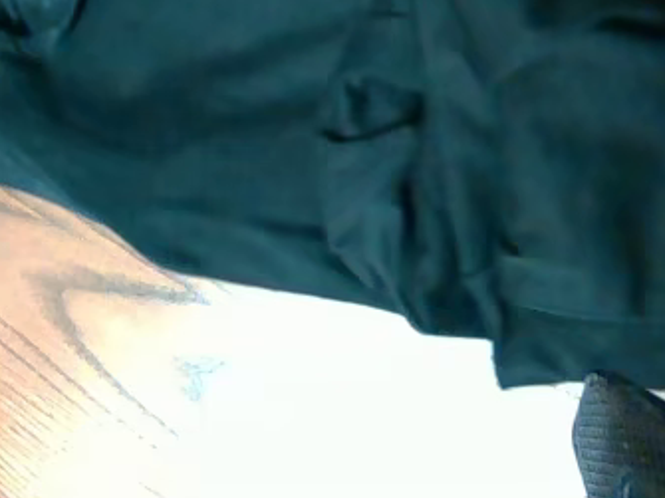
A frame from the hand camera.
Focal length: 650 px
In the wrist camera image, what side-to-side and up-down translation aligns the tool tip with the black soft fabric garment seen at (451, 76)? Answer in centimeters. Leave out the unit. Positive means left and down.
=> [-6.0, -1.8]
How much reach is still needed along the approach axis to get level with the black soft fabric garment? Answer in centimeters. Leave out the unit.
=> 12.8
